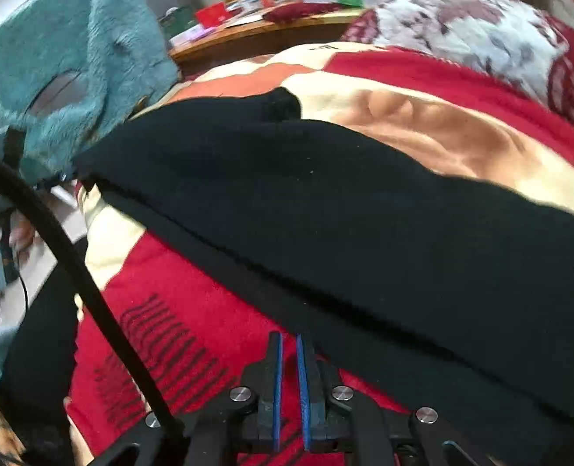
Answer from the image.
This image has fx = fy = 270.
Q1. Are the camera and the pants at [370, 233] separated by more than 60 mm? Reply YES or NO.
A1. YES.

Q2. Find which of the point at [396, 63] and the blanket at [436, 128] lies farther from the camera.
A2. point at [396, 63]

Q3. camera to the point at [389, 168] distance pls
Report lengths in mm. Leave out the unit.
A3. 139

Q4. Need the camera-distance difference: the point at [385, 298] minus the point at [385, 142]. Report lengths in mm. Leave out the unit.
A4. -78

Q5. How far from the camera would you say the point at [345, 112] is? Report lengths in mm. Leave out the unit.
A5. 227

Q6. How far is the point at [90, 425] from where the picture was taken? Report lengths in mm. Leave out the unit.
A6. 133

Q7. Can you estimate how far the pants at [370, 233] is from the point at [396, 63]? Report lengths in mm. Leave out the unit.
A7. 263

